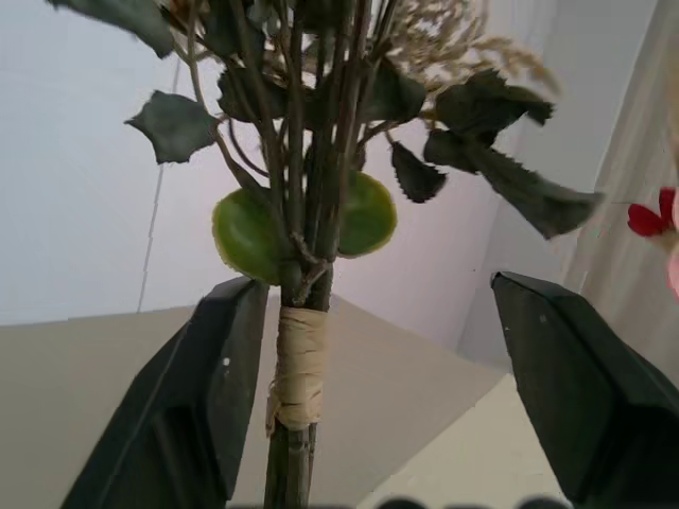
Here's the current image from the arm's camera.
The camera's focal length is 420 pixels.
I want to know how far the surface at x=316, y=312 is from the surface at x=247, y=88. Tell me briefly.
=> The distance of the surface at x=316, y=312 from the surface at x=247, y=88 is about 54 mm.
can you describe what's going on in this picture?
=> a bundle of stems with dark green leaves and some dry, feathery sprigs stands upright between two black gripper fingers. behind it are pale, plain surfaces, and there's a bit of red and pink at the right edge.
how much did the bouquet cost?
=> i can't tell the price of it from a photo.
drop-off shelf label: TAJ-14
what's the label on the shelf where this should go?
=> it's TAJ-14
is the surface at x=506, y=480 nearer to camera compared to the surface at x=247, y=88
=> no
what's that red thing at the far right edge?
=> it looks like part of a red flower or petals, next to something pink.
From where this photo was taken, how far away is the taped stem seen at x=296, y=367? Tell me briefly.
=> Looking through the camera, the taped stem seen at x=296, y=367 is about 98 mm away.
